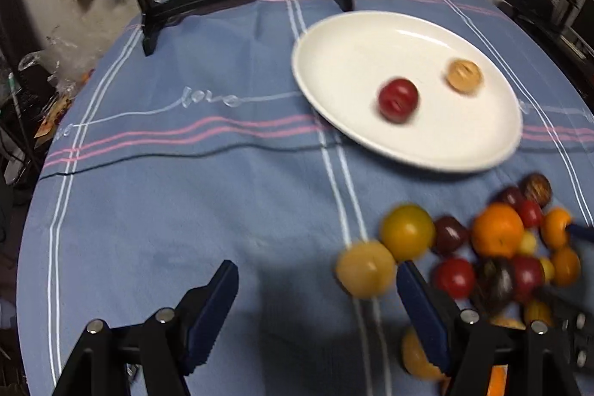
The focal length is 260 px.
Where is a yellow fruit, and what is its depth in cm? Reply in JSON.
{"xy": [365, 269], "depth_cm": 15.3}
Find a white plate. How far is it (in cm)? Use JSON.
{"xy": [343, 59], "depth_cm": 27.1}
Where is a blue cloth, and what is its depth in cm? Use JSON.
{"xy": [303, 389], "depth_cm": 13.8}
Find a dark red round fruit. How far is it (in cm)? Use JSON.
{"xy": [398, 98], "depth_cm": 21.5}
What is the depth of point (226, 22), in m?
0.331
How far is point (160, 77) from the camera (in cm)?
27.4
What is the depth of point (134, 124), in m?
0.236
